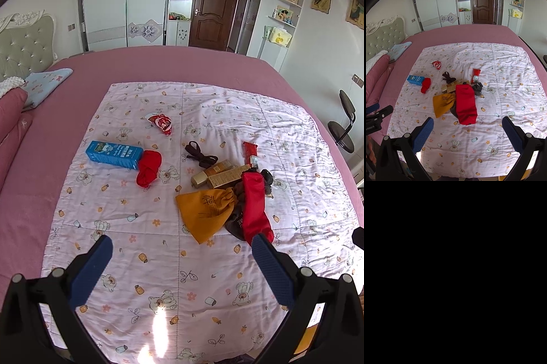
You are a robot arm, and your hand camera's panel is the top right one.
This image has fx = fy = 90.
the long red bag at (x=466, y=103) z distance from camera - 15.2 inches
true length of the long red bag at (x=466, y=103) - 7.1 inches
